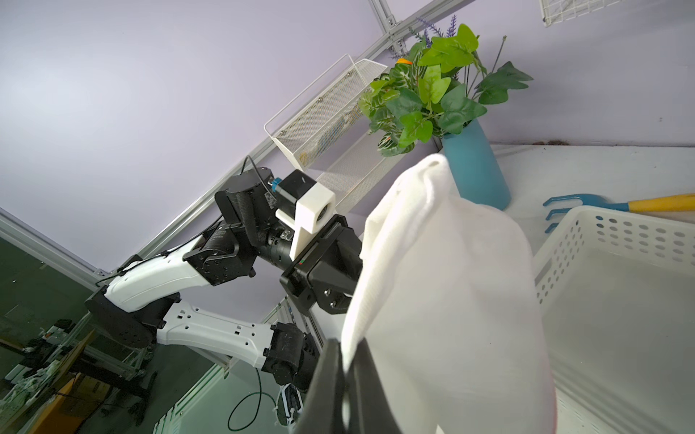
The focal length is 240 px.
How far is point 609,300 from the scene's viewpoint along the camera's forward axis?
1.129 ft

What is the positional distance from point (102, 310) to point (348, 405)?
49.4 centimetres

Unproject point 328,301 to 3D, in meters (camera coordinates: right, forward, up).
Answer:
(-0.016, 0.258, -0.089)

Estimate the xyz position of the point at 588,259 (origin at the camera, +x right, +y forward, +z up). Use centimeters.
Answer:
(39.3, 39.1, -7.2)

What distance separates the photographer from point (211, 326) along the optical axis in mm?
461

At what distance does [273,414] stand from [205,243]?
452mm

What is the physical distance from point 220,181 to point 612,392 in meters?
0.79

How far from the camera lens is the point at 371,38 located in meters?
0.74

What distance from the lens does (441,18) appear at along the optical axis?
602 mm

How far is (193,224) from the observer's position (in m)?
0.65

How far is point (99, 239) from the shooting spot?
0.59 m

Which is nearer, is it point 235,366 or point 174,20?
point 174,20

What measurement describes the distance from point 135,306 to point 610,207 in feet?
2.61

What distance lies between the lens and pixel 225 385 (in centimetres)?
71.5

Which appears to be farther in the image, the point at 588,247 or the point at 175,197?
the point at 175,197

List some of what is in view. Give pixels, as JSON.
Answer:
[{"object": "bag", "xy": [451, 301]}]

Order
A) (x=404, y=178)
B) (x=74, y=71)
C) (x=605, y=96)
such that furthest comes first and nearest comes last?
(x=74, y=71)
(x=605, y=96)
(x=404, y=178)

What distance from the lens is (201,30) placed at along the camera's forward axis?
0.57 meters
